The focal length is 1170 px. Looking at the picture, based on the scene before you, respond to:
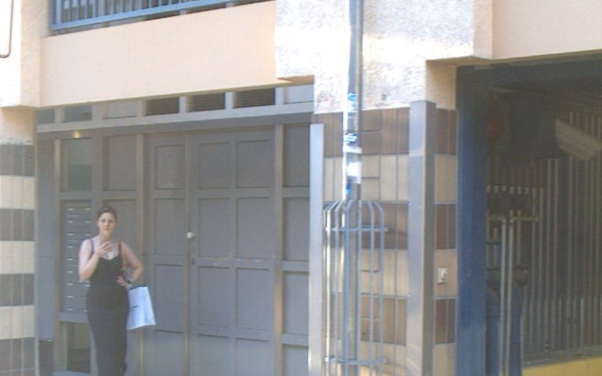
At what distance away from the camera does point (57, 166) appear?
1091 centimetres

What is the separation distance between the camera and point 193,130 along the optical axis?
9665 mm

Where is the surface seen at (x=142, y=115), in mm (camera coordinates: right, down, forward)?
(-1362, -599, 10094)

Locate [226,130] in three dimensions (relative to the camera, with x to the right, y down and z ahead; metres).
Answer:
(-0.60, -0.45, 9.46)

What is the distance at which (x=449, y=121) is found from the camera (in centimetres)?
656

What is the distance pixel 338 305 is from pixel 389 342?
1.27ft

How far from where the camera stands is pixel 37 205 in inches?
378

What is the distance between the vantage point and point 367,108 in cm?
660

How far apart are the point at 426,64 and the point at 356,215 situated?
88 centimetres

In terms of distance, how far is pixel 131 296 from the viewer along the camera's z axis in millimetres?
9127

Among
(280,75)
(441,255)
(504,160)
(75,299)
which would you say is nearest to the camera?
(441,255)

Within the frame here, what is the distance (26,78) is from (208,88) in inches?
72.6

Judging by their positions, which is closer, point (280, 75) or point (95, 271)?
point (280, 75)

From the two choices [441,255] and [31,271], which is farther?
[31,271]

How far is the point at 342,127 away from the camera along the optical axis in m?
6.79

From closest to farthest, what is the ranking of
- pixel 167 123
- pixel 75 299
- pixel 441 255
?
1. pixel 441 255
2. pixel 167 123
3. pixel 75 299

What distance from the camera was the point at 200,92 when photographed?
7888mm

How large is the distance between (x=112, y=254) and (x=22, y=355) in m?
1.09

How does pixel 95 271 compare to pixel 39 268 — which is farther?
pixel 39 268

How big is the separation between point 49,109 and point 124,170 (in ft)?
4.29

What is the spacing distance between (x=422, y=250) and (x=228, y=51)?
208 centimetres

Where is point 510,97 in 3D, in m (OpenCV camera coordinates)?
(1.35, -0.55, 7.68)

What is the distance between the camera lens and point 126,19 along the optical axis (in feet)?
33.5
